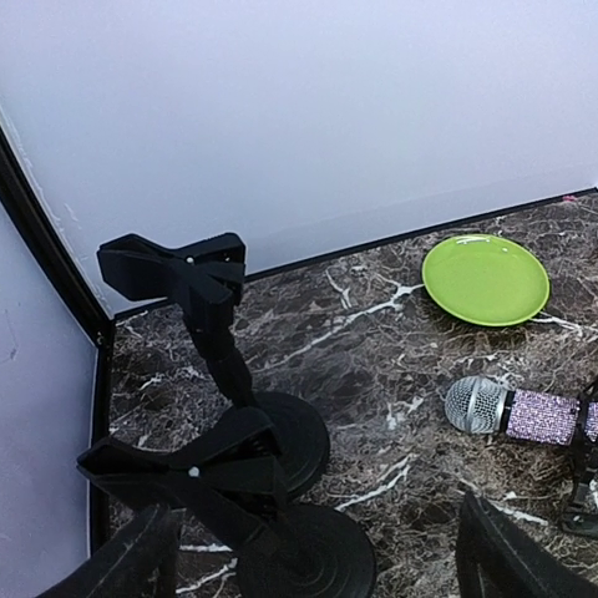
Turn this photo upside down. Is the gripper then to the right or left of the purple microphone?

right

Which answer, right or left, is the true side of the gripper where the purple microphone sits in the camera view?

right

